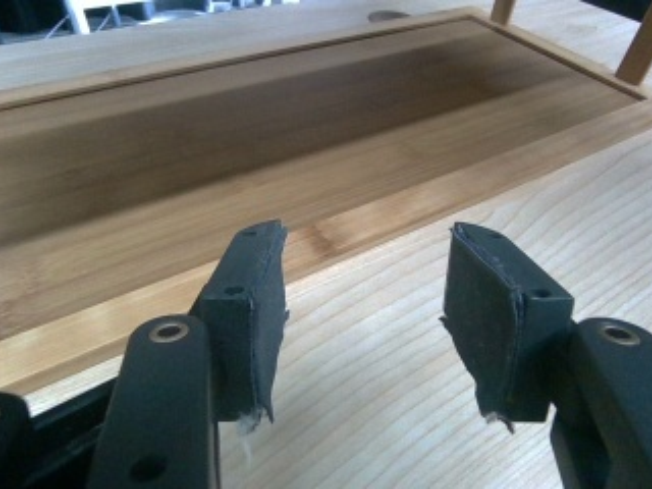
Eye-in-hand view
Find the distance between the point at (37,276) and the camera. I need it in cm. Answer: 19.2 centimetres
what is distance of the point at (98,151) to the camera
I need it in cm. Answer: 25.6 centimetres
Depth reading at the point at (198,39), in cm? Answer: 38.6 centimetres
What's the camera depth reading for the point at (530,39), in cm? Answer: 39.9 centimetres
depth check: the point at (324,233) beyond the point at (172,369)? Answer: yes
